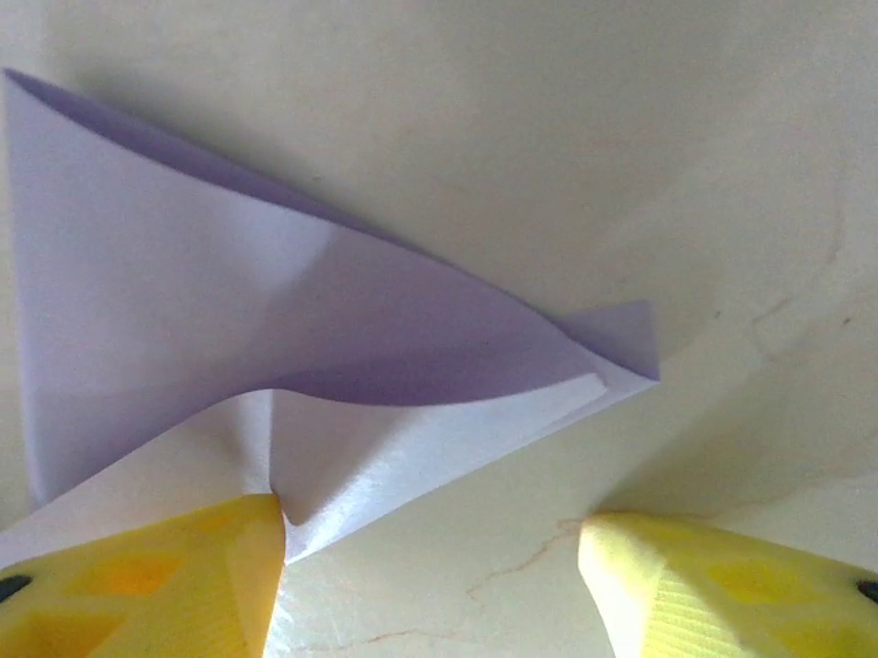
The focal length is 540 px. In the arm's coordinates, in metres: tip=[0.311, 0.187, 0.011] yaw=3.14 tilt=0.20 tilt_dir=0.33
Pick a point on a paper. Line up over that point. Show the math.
Paper: at (184, 281)
Where the gripper would land: (444, 521)
Offset right in the image ≈ -0.036 m
Offset up in the image ≈ 0.044 m
Image right, in the arm's axes = (cos(yaw), sin(yaw)) = (cos(3.14), sin(3.14)) = (-1.000, 0.002)
Image up, in the arm's axes = (-sin(yaw), cos(yaw)) = (-0.002, -1.000)
Move = offset right · image right + offset up · image up = -0.036 · (-1.000, 0.002) + 0.044 · (-0.002, -1.000) = (0.036, -0.044) m
Goal = tip + move = (0.311, 0.187) + (0.036, -0.044) = (0.347, 0.143) m
Distance to move = √(0.036² + (-0.044)²) = 0.057 m
Lined up already (within 0.02 m)? 0.057 ≥ 0.02, so no
